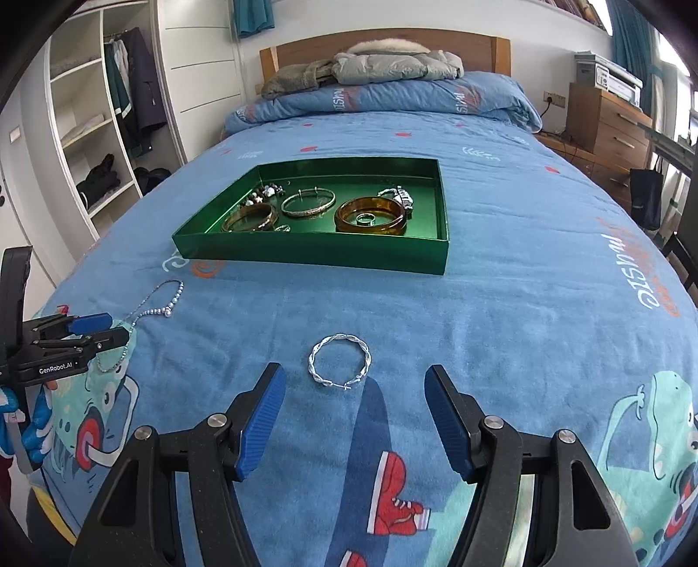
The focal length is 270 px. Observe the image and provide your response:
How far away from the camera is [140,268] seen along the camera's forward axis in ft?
0.94

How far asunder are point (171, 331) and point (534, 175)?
24.45 inches

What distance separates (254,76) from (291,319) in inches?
81.48

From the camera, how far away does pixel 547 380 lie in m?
0.14

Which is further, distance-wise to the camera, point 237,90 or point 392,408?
point 237,90

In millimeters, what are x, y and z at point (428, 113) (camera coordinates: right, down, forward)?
(307, -778, 914)

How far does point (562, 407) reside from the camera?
0.12 metres

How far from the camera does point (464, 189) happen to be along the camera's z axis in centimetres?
34.0

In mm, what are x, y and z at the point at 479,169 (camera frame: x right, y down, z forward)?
(223, -229, 407)

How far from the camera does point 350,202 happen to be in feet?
0.94

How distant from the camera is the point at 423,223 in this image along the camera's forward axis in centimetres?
27.7

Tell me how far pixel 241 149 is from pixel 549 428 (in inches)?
36.21

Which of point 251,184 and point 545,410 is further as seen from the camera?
point 251,184

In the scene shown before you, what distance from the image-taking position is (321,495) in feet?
0.38

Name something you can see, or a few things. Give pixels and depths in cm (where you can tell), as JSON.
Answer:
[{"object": "wooden dresser", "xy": [611, 127]}, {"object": "twisted silver bangle", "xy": [339, 361]}, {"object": "green tray", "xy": [314, 253], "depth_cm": 23.2}]

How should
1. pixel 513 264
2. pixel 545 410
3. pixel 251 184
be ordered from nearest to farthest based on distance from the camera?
pixel 545 410 → pixel 513 264 → pixel 251 184

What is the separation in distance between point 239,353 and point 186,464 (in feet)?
0.42

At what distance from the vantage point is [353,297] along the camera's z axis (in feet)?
0.68
